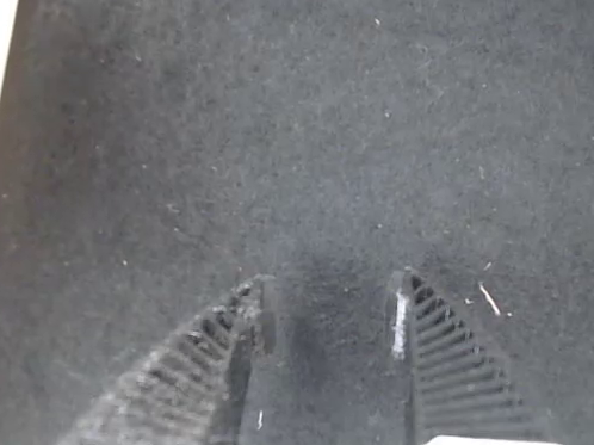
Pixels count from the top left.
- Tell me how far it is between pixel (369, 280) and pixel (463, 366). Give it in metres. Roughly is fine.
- Approx. 0.04 m
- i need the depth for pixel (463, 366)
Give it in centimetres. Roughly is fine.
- Approx. 10 cm
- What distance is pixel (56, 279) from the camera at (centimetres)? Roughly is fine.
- Approx. 14 cm
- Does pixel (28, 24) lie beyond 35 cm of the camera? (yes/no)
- No
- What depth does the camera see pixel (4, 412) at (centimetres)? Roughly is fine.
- Approx. 14 cm
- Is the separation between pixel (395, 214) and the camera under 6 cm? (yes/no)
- No
